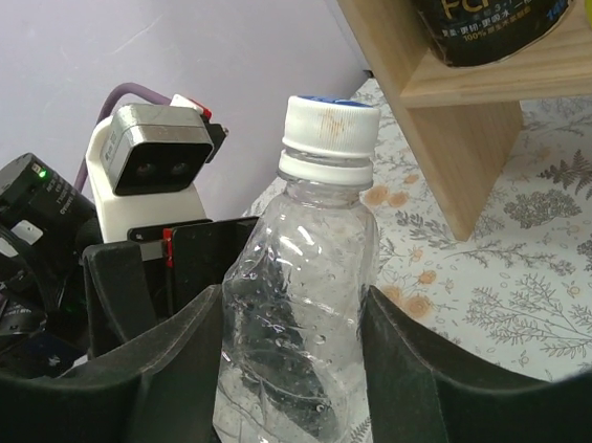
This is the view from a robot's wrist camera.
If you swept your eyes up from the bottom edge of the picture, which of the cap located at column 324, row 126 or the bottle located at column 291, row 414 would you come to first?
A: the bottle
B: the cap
A
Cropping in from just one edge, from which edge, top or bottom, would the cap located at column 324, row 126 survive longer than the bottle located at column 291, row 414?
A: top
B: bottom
B
